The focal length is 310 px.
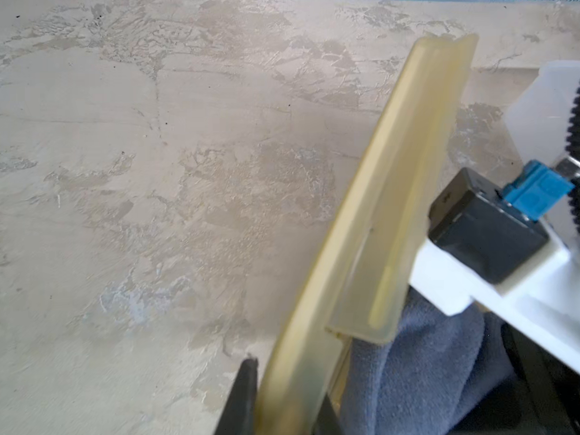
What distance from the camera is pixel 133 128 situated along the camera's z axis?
292mm

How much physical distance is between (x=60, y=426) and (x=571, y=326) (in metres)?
0.276

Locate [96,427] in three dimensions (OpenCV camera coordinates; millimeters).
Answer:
(-125, 125, 207)

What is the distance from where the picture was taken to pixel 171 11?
358mm

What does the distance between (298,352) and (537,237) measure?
0.290 feet

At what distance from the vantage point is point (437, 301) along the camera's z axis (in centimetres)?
13.0

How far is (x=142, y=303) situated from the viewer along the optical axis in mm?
237

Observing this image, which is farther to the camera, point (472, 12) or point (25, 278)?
point (472, 12)

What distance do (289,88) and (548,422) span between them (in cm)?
30.5

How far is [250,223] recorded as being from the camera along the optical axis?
27.1 centimetres

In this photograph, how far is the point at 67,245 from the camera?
0.245 meters

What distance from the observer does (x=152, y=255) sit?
250 mm

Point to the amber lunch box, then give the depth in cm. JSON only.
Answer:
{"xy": [297, 368], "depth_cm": 7.8}

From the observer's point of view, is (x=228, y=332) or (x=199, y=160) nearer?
(x=228, y=332)

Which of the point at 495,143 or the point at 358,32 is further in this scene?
the point at 358,32

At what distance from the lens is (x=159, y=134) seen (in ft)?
0.960

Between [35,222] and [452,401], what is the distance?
0.305 meters

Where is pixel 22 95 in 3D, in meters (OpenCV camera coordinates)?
(-0.264, -0.113, 0.292)
